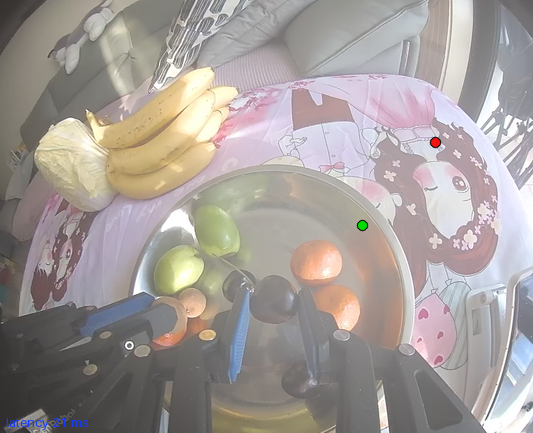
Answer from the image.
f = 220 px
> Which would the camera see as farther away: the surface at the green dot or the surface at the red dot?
surface at the red dot
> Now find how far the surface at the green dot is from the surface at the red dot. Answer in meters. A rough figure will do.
0.17
